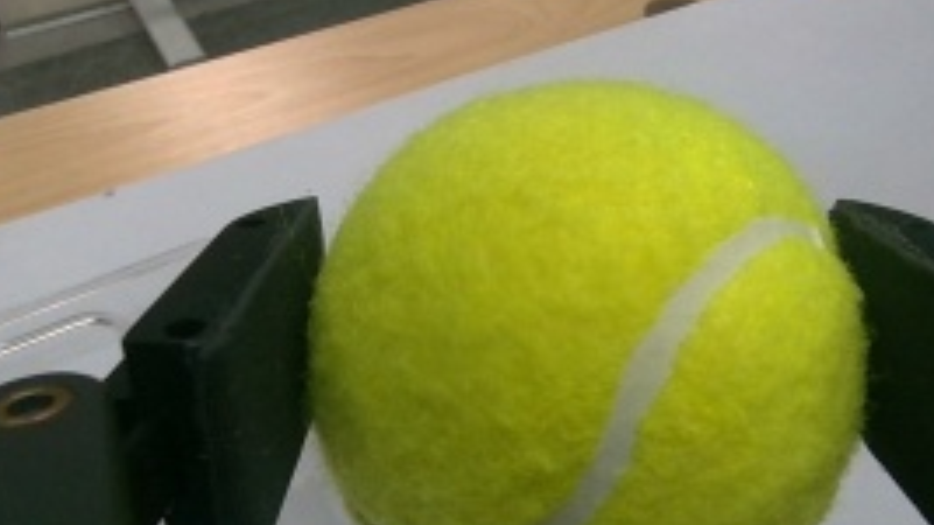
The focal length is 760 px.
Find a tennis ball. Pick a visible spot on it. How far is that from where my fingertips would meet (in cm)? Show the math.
Where the fingertips would meet: at (558, 286), depth ≈ 10.8 cm
Tennis ball: at (589, 334), depth ≈ 7.6 cm
Ahead = object depth − fingertip depth = 7.6 − 10.8 = -3.2 cm
Right of the fingertips ≈ 0.2 cm
Down from the fingertips ≈ 0.6 cm
Straight-line distance = √(ahead² + right² + down²) = √((-3.2)² + 0.2² + 0.6²) = 3.3 cm
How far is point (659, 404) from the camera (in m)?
0.076
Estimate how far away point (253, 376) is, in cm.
8.3
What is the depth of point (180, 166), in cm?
36.8
